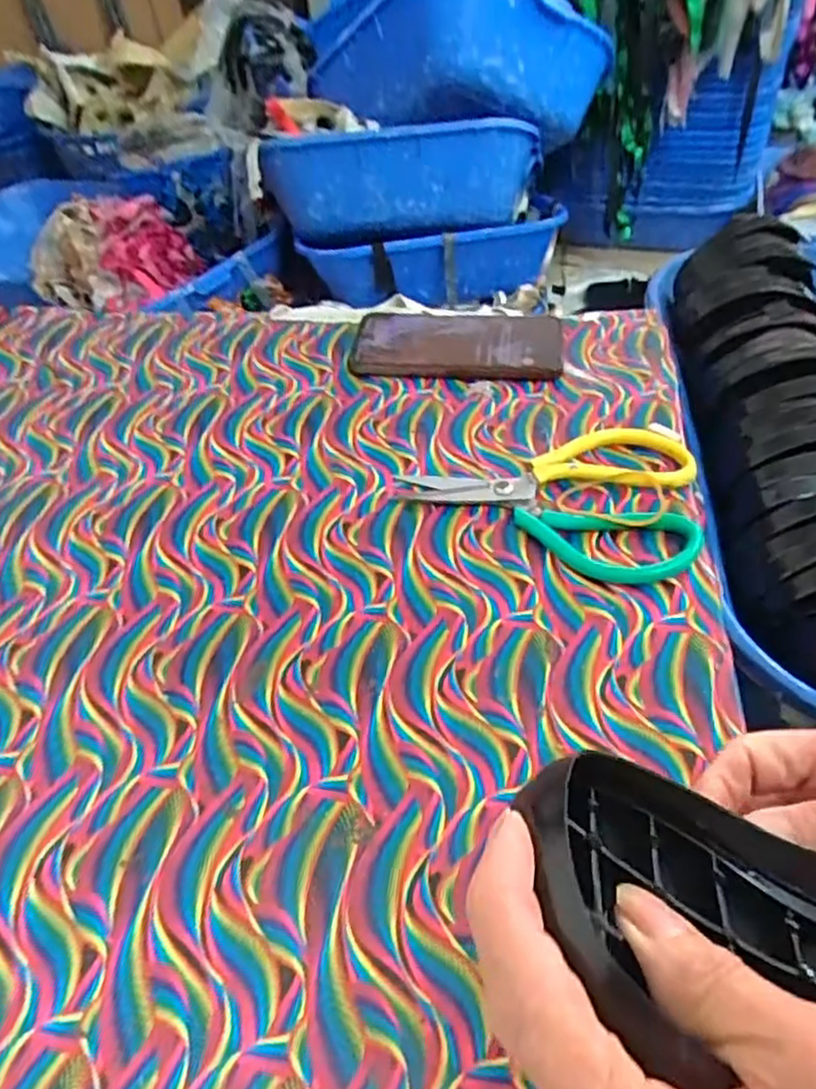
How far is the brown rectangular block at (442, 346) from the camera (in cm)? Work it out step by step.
Opposite edges: (352, 345), (564, 349)
Real size ≈ 16.3 cm
Apparent size = √((564 - 352)² + (349 - 345)²) = 212 px
Focal length ≈ 710 px
Depth = focal length · real size / apparent size = 710 · 16.3 / 212 = 54.6 cm
